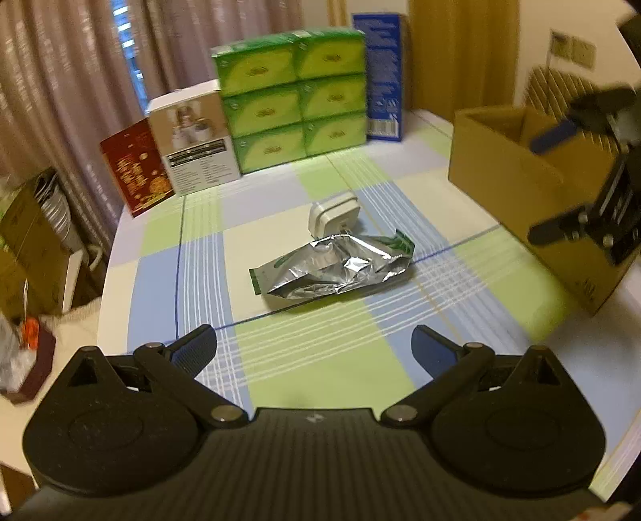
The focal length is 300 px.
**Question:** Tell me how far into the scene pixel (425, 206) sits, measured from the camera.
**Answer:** About 42.6 centimetres

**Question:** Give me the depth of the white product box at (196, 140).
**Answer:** About 46.1 centimetres

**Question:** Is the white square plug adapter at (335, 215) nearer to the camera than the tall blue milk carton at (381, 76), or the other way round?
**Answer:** The white square plug adapter

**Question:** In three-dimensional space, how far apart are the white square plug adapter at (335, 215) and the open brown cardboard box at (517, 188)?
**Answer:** About 25.1 centimetres

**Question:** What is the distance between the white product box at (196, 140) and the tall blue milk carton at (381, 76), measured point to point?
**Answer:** About 36.3 centimetres

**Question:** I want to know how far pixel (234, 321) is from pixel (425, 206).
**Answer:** About 31.4 centimetres

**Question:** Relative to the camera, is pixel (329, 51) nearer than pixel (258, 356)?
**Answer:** Nope

